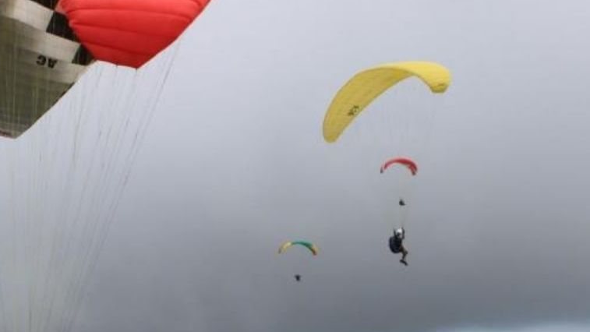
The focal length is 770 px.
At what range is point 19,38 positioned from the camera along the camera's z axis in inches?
823

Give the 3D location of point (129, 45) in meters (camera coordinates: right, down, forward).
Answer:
(-3.71, -2.70, 17.24)

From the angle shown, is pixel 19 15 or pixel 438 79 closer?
pixel 19 15

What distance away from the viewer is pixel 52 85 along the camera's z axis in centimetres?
2182

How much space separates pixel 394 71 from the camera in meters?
31.4

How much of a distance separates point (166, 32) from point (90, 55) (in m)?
5.22

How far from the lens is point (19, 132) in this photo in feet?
74.7

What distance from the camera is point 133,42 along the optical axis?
17.2m

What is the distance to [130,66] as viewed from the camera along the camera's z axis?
1768cm

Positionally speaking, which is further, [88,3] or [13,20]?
[13,20]

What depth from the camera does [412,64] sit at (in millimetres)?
31291

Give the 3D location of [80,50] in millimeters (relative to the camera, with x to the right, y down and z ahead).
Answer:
(-5966, -3220, 21320)

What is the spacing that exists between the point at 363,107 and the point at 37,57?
53.0 feet

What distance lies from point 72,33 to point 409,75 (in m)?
14.7

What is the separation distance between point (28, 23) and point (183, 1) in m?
5.71

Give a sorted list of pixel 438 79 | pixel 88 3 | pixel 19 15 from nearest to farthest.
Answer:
pixel 88 3, pixel 19 15, pixel 438 79

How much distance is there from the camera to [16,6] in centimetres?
2076

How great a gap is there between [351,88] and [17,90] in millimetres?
15256

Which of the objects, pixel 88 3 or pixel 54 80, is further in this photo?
pixel 54 80

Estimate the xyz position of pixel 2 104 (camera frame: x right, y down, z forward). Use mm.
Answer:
(-8608, -1803, 22440)

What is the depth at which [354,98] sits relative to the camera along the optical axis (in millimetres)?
33482

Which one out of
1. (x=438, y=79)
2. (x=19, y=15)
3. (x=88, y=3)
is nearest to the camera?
(x=88, y=3)

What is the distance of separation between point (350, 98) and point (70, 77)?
48.0ft
